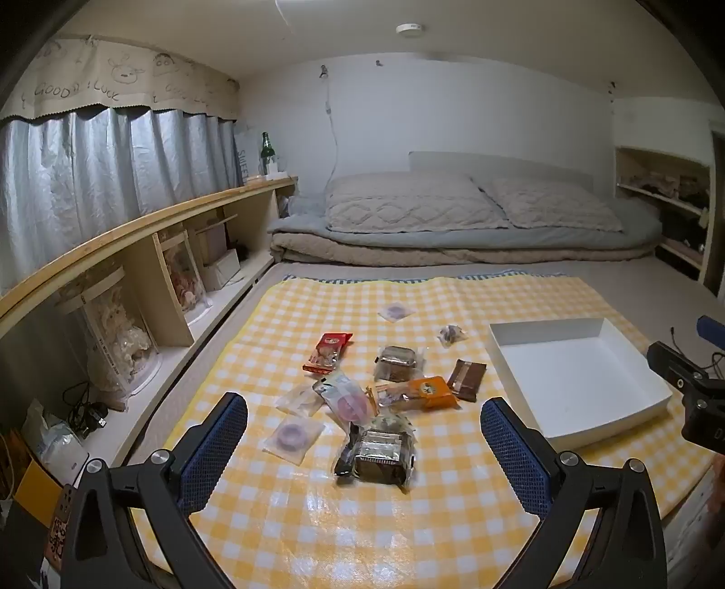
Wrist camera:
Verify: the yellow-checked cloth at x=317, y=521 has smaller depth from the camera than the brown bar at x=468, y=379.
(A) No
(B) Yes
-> B
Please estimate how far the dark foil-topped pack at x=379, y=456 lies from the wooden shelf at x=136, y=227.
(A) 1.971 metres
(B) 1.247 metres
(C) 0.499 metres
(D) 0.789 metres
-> C
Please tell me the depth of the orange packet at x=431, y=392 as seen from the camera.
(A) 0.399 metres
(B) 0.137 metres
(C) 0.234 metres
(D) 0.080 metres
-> A
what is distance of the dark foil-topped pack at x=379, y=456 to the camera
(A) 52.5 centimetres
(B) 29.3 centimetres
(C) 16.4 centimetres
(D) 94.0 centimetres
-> B
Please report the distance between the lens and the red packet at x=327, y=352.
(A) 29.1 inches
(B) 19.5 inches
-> B
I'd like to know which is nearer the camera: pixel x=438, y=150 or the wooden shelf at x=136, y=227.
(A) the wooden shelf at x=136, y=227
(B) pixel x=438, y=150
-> A
